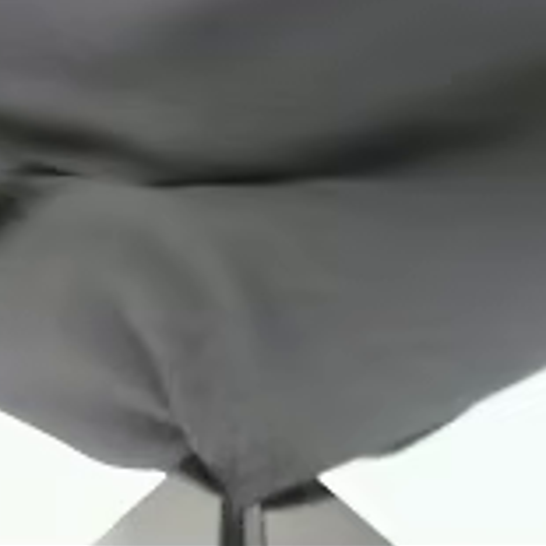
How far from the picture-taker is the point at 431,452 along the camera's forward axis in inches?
14.84

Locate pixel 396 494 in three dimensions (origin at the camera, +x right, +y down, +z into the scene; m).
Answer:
(0.059, 0.107, 0.388)

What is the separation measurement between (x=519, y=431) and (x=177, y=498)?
24.3 cm

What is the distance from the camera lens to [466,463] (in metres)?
0.369

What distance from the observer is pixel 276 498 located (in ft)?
0.513

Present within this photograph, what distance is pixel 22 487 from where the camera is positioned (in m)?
0.541

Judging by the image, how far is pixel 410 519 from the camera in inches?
15.13

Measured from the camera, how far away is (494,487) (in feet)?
1.190

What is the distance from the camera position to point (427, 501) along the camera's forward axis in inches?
14.95

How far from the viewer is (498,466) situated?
0.362 metres

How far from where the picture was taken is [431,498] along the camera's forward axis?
0.379 meters

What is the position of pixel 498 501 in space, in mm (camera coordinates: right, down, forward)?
(100, 102, 362)

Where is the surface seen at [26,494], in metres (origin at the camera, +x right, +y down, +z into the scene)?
(-0.168, 0.152, 0.539)
